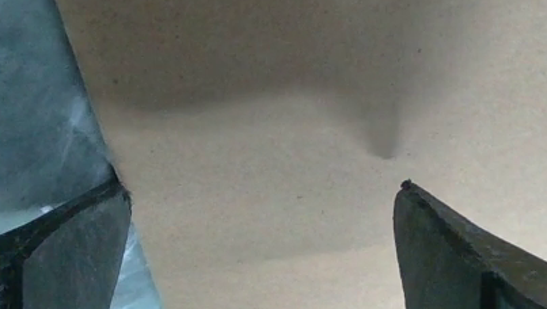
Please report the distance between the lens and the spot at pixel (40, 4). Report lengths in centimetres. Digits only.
10.2
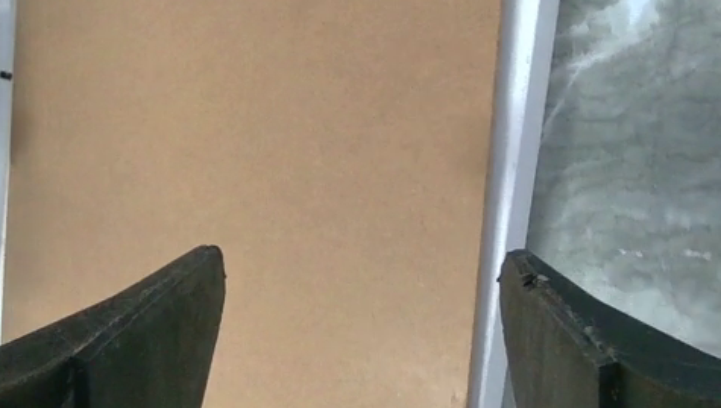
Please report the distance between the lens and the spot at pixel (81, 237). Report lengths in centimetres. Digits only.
33.7
